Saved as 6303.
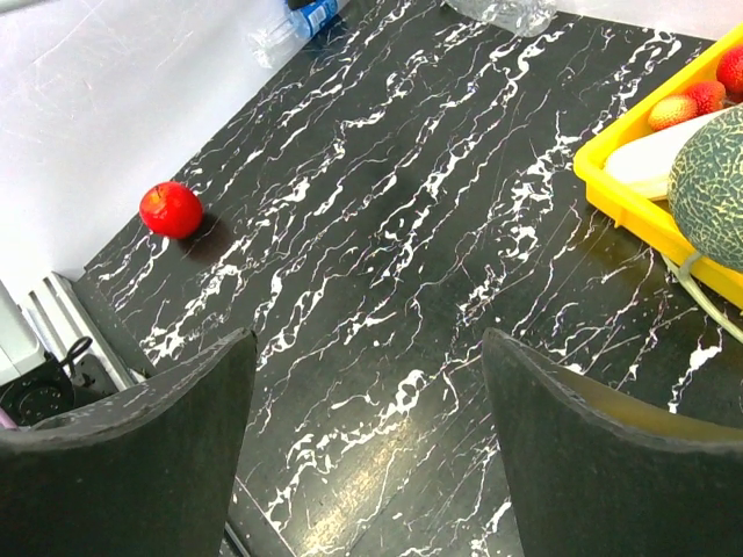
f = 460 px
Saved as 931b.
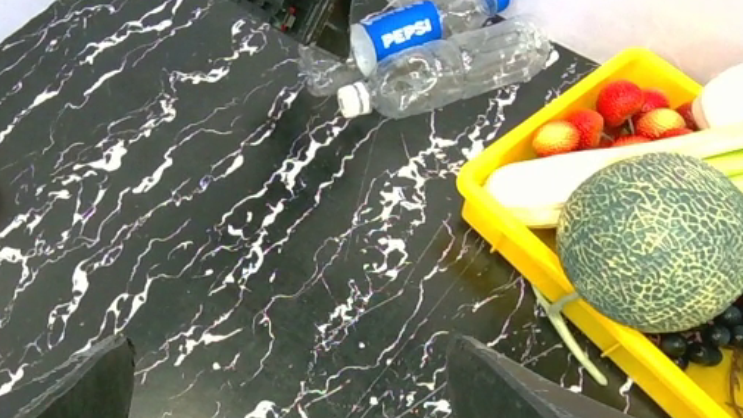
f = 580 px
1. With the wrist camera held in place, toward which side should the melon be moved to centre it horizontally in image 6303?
left
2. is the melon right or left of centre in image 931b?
right
